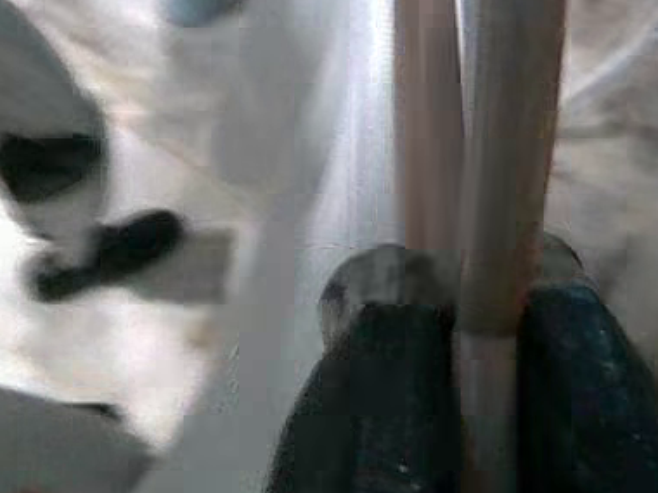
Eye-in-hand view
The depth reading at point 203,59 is 99.5cm.
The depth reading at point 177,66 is 99.0cm.
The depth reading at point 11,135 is 53.2cm.
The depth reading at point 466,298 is 6.9cm.
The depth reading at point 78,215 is 64.2cm.
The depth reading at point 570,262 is 8.1cm.
